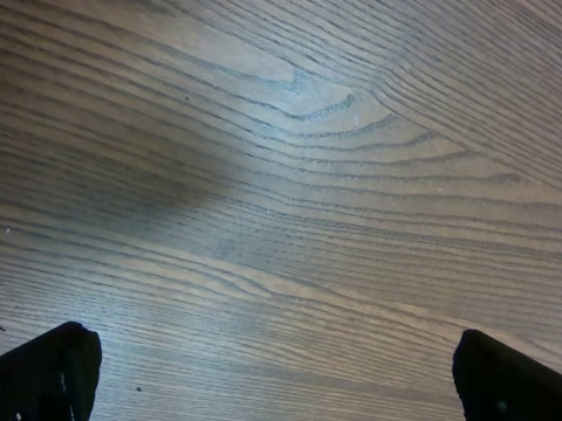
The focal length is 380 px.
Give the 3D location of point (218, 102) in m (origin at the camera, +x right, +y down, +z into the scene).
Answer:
(-0.034, -0.059, 0.206)

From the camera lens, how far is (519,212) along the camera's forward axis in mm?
287

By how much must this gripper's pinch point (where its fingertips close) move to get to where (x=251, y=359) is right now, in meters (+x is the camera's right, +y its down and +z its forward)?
(-0.018, 0.071, 0.170)

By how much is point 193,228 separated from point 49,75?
0.351 feet

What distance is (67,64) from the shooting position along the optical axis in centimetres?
18.1

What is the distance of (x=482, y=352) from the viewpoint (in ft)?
0.279

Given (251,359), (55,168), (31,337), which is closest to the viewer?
(55,168)

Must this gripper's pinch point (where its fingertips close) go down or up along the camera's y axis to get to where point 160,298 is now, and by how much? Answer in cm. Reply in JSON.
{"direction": "down", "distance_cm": 2.1}

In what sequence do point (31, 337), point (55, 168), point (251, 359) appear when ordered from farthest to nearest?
point (251, 359), point (31, 337), point (55, 168)

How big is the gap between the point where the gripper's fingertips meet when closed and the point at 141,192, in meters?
0.144

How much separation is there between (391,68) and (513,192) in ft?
0.448

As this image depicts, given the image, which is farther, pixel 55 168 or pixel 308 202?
pixel 308 202

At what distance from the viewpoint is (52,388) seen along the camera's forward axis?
0.262 feet

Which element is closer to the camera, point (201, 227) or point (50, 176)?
point (50, 176)

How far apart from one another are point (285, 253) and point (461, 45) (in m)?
0.168

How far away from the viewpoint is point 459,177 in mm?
263

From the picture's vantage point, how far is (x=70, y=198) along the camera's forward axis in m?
0.201

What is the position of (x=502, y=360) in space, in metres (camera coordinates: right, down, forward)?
(0.045, 0.031, 0.078)

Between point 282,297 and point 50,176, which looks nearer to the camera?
point 50,176

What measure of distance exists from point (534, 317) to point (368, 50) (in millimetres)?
273

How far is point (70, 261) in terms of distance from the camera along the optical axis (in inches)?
8.33

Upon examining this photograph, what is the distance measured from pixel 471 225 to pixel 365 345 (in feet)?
0.389

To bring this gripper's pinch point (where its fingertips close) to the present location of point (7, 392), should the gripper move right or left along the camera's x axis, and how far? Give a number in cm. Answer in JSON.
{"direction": "left", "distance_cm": 4.6}

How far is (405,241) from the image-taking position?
26.8 centimetres

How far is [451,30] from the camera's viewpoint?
0.228 metres

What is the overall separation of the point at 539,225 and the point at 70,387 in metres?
0.327

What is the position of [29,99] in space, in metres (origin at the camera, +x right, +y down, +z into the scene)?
(-0.123, -0.054, 0.182)
